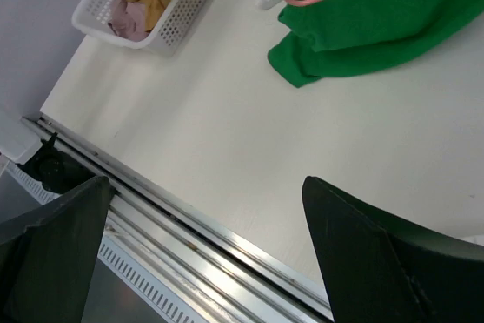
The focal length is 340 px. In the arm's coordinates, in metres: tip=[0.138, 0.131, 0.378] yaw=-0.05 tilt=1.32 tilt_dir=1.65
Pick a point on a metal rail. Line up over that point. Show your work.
Metal rail: at (215, 230)
Going straight down, the gripper lands at: (331, 253)
Error right in the image ≈ -0.171 m
Error up in the image ≈ 0.043 m
Image right, in the arm's axes = (cos(yaw), sin(yaw)) = (cos(-0.05), sin(-0.05)) = (0.999, -0.050)
Image up, in the arm's axes = (-sin(yaw), cos(yaw)) = (0.050, 0.999)
Move = error right × image right + error up × image up = -0.171 × (0.999, -0.050) + 0.043 × (0.050, 0.999) = (-0.169, 0.052) m
New position = tip + move = (0.138, 0.131) + (-0.169, 0.052) = (-0.031, 0.183) m
Distance to move = √((-0.169)² + 0.052²) = 0.177 m
Lined up before moving (within 0.02 m)? 0.177 ≥ 0.02, so no
